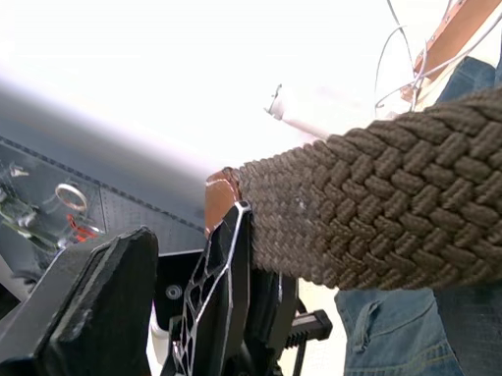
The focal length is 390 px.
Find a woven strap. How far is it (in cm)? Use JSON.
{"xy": [459, 192], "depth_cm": 6.1}
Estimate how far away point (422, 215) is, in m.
0.062
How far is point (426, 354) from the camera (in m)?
0.260
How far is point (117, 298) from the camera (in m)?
0.069
